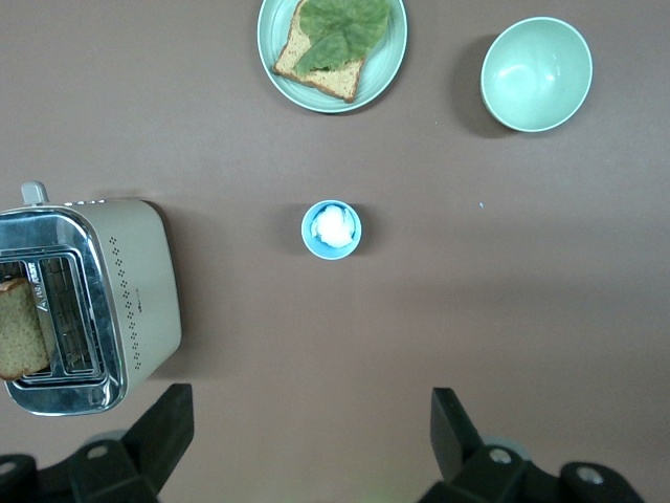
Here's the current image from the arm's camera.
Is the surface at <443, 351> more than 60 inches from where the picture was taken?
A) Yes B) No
B
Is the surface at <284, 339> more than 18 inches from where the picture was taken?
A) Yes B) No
A
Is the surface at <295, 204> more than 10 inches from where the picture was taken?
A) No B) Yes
B
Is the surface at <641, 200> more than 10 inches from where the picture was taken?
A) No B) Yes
B
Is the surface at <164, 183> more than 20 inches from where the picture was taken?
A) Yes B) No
A
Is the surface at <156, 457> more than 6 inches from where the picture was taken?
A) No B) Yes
A
